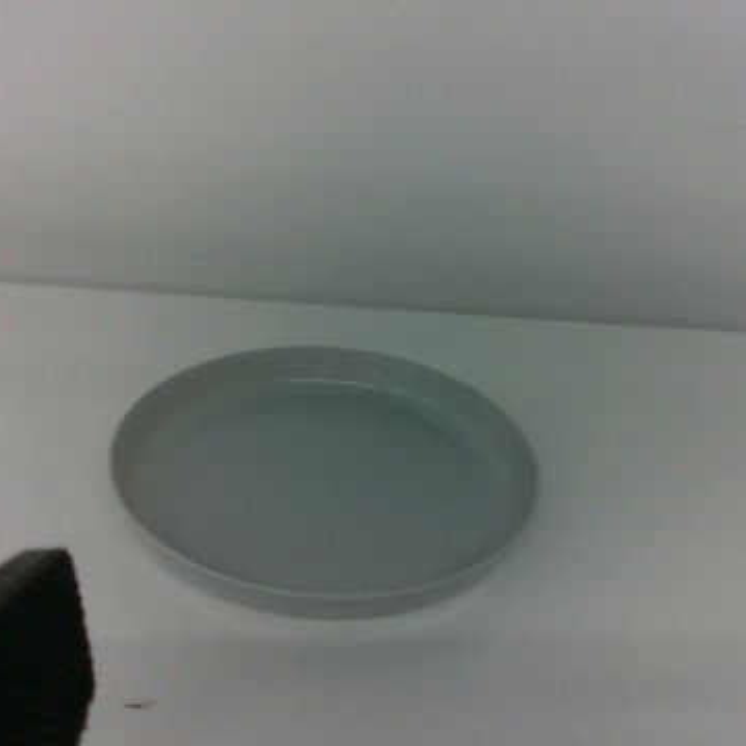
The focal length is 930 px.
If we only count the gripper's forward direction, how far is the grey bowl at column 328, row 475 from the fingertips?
11.4 in forward.
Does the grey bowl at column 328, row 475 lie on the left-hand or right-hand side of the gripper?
The grey bowl at column 328, row 475? left.
